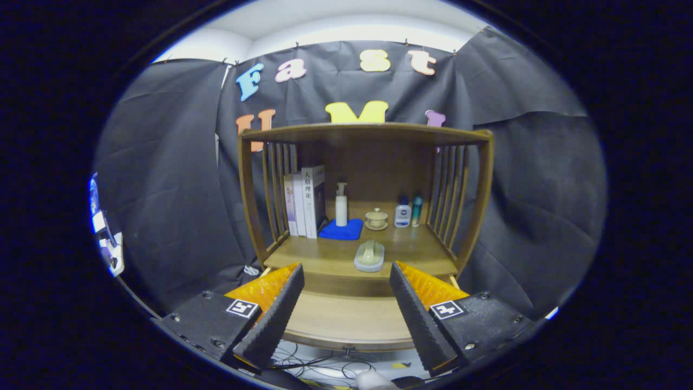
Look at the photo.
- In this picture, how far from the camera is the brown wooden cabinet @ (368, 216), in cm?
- 66.0 centimeters
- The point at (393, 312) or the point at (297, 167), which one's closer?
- the point at (393, 312)
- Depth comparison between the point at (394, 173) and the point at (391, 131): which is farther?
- the point at (394, 173)
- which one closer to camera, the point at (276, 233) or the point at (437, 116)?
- the point at (276, 233)
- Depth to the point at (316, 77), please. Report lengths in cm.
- 85.6 centimeters
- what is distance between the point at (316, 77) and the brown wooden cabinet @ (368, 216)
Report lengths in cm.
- 104.4 centimeters
